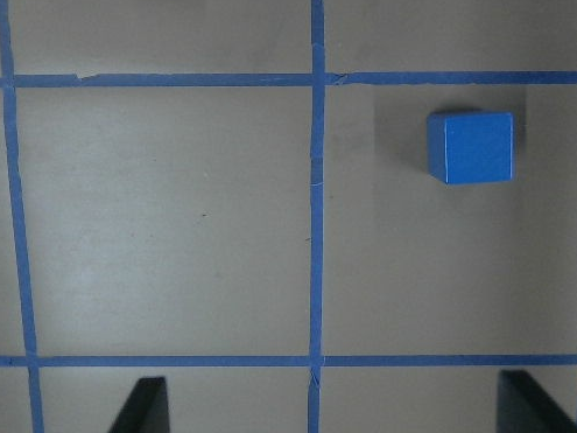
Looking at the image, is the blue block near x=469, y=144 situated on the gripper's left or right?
Right!

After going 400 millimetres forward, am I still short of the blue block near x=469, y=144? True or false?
False.

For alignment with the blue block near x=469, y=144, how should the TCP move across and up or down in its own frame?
116 millimetres to the right and 70 millimetres up.

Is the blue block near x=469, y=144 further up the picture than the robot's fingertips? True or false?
True.

